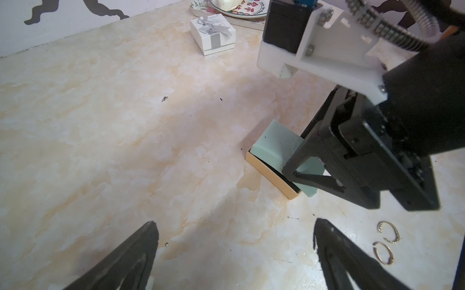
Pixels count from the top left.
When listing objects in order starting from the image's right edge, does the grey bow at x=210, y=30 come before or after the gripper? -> after
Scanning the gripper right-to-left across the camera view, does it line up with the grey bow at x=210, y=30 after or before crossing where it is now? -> after
